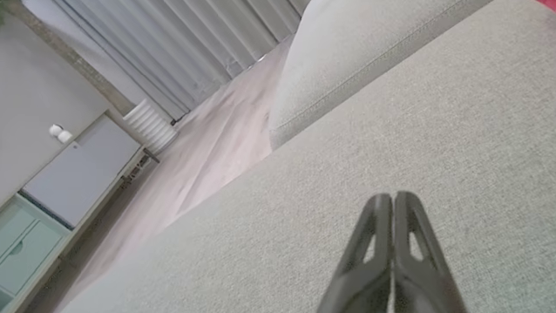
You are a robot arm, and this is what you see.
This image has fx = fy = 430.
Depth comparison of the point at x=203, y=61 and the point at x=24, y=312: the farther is the point at x=203, y=61.
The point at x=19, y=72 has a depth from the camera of 11.2 feet.
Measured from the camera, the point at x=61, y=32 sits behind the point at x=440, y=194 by 12.3 feet.
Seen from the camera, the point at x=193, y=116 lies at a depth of 13.2 feet.
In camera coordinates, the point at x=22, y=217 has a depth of 7.9 feet.
